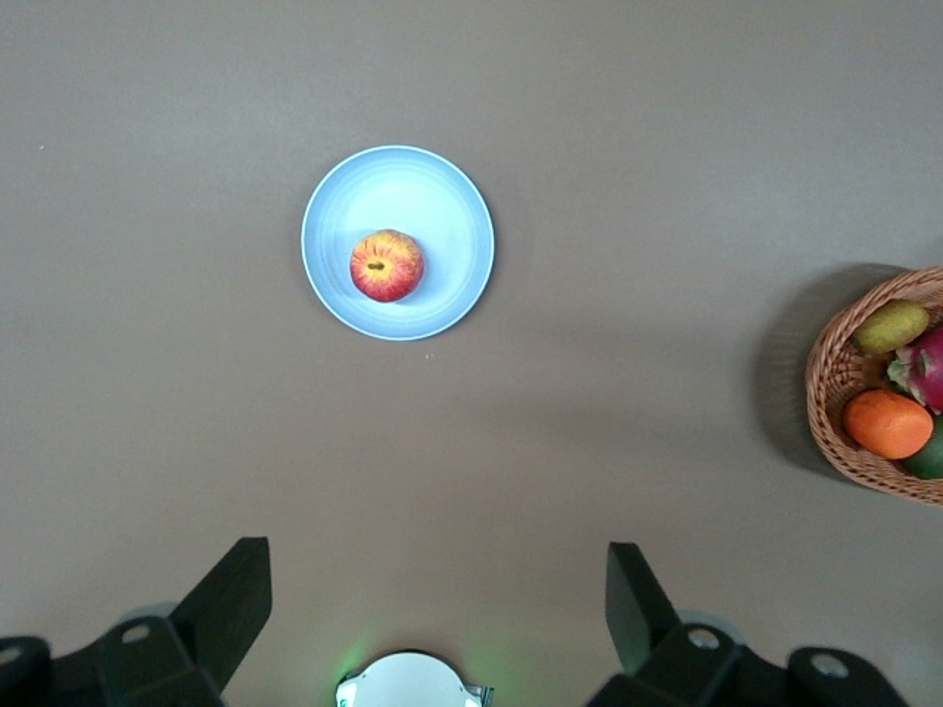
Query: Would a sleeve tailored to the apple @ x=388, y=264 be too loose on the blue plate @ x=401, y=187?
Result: No
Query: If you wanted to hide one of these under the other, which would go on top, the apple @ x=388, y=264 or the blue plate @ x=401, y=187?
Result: The blue plate
